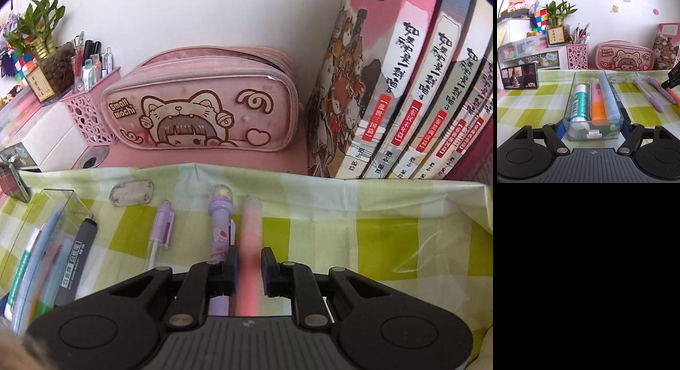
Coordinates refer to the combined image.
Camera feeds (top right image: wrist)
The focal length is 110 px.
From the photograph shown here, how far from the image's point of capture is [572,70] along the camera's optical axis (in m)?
0.287

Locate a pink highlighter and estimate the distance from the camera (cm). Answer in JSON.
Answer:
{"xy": [675, 97], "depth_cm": 20.0}

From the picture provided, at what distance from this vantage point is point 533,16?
280 millimetres

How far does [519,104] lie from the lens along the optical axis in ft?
0.727

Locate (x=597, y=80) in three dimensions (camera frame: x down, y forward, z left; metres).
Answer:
(-0.033, 0.309, -0.027)

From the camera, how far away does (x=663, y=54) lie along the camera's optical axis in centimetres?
30.8

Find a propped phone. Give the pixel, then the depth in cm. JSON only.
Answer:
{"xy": [519, 77], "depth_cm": 27.5}

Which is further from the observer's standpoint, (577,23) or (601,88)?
(577,23)

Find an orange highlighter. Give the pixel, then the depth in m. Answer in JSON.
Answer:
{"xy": [598, 104], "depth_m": 0.159}

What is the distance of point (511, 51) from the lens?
0.795 feet

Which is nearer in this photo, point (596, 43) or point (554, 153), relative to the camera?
point (554, 153)

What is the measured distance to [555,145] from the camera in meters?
0.062

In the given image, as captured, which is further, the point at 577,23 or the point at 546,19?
the point at 577,23

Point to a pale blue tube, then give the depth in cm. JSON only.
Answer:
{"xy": [608, 95], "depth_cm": 15.7}

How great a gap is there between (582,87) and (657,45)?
0.379m

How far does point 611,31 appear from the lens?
1.202 ft

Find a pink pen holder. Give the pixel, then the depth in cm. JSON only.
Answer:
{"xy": [577, 56], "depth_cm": 35.8}

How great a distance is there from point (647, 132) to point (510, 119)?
0.244 metres

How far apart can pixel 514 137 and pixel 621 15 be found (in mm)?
471

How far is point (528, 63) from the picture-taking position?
262 mm

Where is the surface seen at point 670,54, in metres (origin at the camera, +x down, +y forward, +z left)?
(-0.131, 0.268, -0.280)

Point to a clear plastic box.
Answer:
[608, 135]

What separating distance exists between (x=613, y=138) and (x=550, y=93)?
19.1cm
